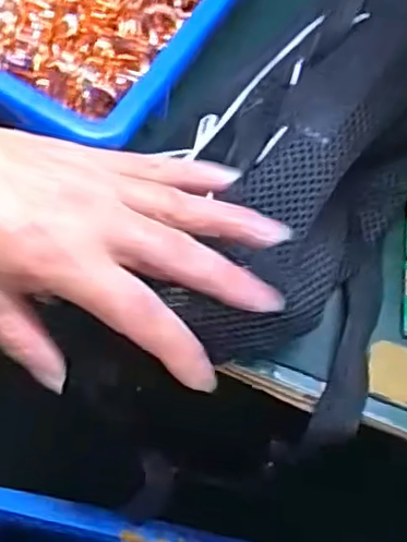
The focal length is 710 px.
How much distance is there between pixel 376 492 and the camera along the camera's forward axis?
2.220 ft

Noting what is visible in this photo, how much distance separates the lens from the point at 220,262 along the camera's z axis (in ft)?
0.963

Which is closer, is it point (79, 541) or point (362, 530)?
point (362, 530)

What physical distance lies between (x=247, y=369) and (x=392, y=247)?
0.381 feet

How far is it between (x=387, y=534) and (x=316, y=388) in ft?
1.204

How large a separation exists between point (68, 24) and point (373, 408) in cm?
26.9

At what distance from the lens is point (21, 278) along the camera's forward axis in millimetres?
270

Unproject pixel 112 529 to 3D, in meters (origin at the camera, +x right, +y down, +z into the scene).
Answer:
(-0.082, 0.232, 0.635)

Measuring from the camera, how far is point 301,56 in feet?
1.268

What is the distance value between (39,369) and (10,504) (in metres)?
0.390

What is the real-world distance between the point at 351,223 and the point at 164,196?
14.8cm

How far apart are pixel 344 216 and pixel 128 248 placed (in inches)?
6.42

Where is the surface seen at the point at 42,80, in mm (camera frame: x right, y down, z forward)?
(-88, -104, 377)

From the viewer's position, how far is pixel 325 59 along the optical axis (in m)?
0.384

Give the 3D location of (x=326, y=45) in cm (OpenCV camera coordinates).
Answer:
(6.7, -12.3, 38.8)

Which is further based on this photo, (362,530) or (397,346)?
(362,530)

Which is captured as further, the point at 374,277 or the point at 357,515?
the point at 357,515

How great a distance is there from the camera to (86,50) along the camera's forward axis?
394mm

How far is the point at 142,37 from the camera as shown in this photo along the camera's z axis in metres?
0.398

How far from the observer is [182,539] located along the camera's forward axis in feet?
2.093

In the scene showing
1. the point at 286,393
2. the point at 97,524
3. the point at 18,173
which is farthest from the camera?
the point at 97,524

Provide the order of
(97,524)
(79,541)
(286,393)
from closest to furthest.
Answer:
(286,393) → (97,524) → (79,541)

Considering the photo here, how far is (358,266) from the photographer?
40.3cm
